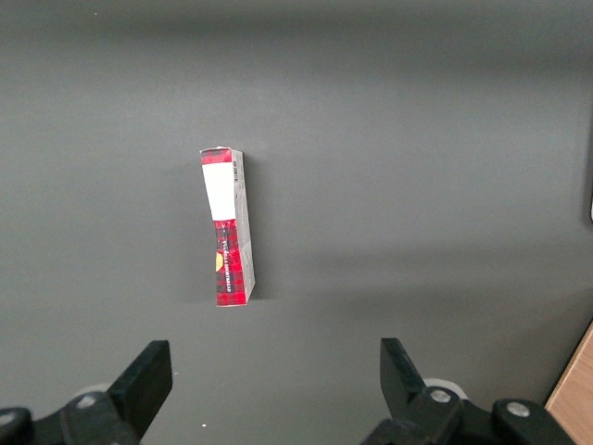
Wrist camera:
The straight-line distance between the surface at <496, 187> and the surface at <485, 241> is 81 mm.
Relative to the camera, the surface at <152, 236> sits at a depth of 536 mm.
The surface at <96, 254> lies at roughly 540 mm from the camera.
